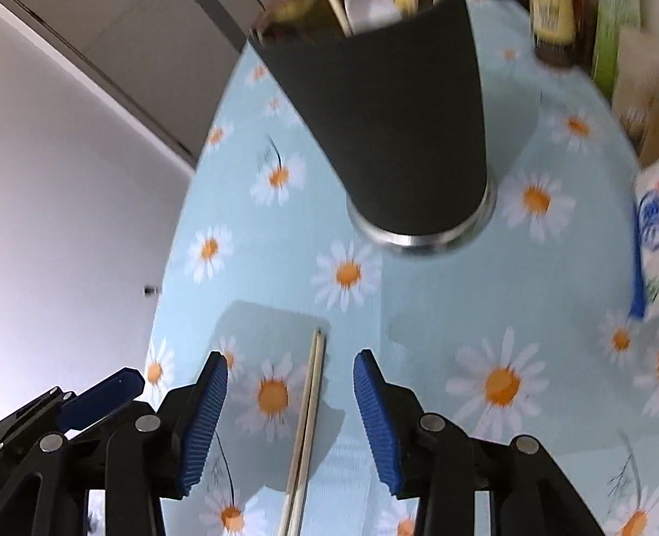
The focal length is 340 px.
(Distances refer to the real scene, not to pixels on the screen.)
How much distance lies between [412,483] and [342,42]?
0.448 feet

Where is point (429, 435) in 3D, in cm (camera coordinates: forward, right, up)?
(7.5, 2.7, -4.2)

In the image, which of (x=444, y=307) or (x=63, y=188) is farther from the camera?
(x=63, y=188)

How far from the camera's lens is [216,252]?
310 millimetres

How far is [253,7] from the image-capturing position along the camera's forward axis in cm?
91.8

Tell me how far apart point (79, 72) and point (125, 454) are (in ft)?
5.64

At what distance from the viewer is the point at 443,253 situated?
225 mm

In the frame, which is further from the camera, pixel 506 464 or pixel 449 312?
pixel 449 312

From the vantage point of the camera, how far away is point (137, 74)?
112.8cm

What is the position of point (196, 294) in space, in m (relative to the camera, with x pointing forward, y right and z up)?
(0.298, -0.125, -0.025)

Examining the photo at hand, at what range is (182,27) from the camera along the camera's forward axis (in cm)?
96.0

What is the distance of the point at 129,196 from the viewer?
4.554 feet

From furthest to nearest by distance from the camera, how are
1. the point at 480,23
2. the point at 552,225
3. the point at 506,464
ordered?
the point at 480,23 > the point at 552,225 > the point at 506,464

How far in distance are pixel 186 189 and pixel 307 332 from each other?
179.4cm

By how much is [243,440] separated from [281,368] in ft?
0.21

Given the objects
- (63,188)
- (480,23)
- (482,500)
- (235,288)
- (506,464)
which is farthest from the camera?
(63,188)

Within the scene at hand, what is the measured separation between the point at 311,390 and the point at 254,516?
10.8 cm

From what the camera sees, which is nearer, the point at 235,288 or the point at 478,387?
the point at 478,387

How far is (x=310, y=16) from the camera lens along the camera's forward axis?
15.5 centimetres

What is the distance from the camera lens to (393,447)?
0.241ft

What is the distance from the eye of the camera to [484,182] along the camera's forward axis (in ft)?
0.69

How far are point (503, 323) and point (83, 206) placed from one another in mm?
1532

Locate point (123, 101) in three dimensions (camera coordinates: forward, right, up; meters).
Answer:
(1.244, -0.959, 0.821)
